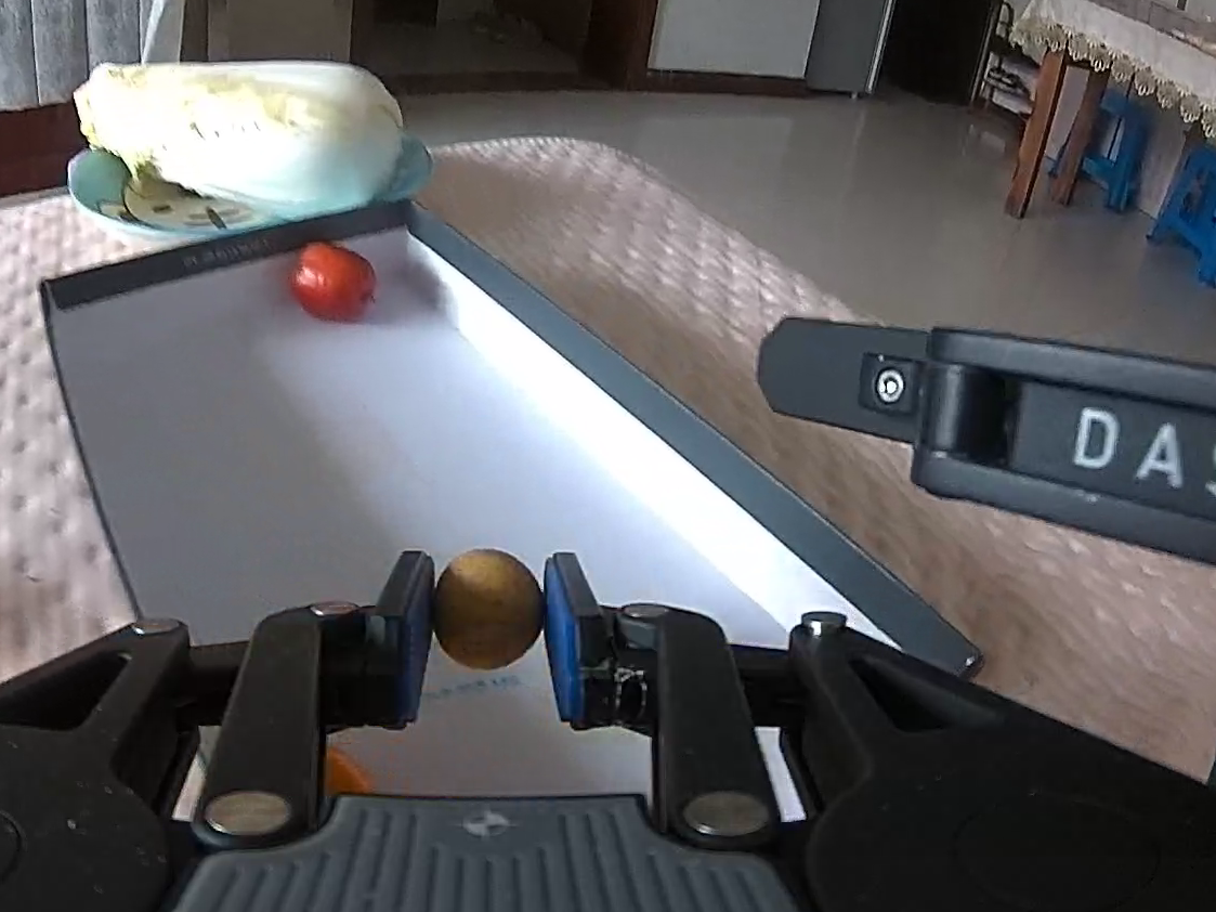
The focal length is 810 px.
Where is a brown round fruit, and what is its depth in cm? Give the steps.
Pixel: (487, 609)
Edges: (488, 549), (488, 669)
Size in pixels = 669 - 549 = 120 px
Actual size ≈ 2.1 cm
Distance from the camera = focal length · actual size / size in pixels = 810 · 2.1 / 120 = 14.2 cm
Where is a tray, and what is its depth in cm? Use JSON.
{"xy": [233, 463], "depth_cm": 27.2}
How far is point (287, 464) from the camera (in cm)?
27.6
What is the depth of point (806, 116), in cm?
277.3
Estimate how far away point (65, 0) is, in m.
1.32
